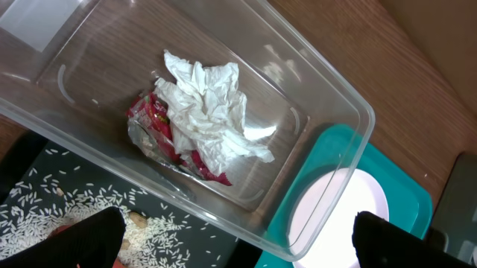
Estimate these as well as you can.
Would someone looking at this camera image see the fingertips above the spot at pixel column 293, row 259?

yes

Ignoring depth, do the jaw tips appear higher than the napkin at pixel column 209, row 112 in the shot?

no

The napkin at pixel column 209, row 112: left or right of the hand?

left

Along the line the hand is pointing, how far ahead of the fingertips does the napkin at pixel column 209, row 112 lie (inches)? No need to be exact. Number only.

7

